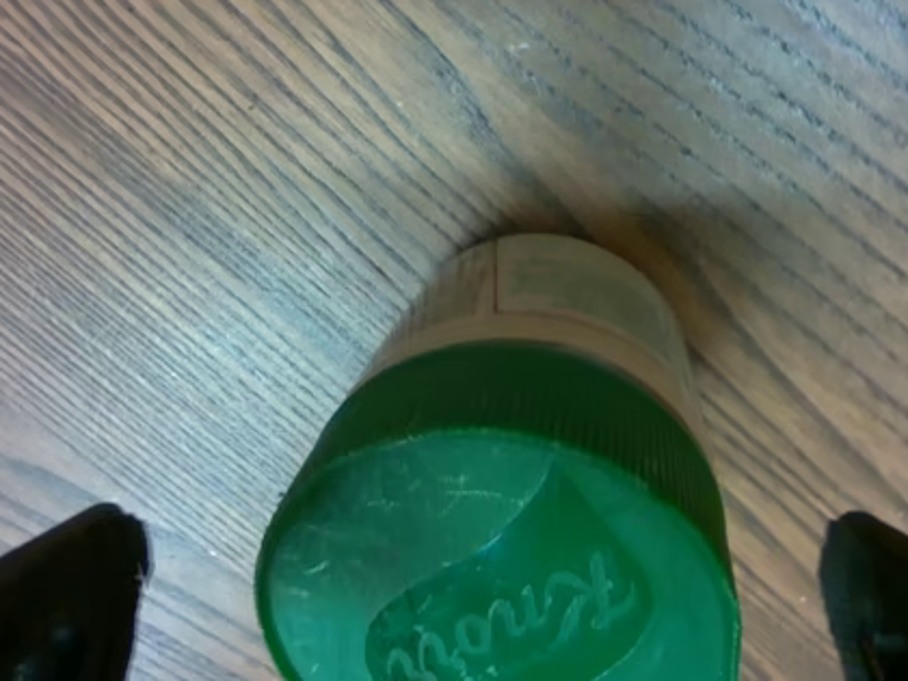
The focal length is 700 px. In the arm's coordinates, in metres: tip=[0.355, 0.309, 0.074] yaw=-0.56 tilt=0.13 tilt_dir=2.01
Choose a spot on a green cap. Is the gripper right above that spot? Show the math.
Green cap: at (496, 537)
Spot straight below the gripper: (495, 546)
Offset right in the picture ≈ 0.001 m
Offset up in the picture ≈ 0.009 m
Picture right, in the arm's axes = (cos(yaw), sin(yaw)) = (cos(-0.56), sin(-0.56)) = (0.847, -0.531)
Picture up, in the arm's axes = (-sin(yaw), cos(yaw)) = (0.531, 0.847)
Move = offset right * picture right + offset up * picture up = 0.001 * (0.847, -0.531) + 0.009 * (0.531, 0.847) = (0.006, 0.007) m
Goal = tip + move = (0.355, 0.309) + (0.006, 0.007) = (0.361, 0.316) m
Length of the move = sqrt(0.006^2 + 0.007^2) = 0.009 m
Lined up (within 0.02 m)? 0.009 < 0.02, so yes
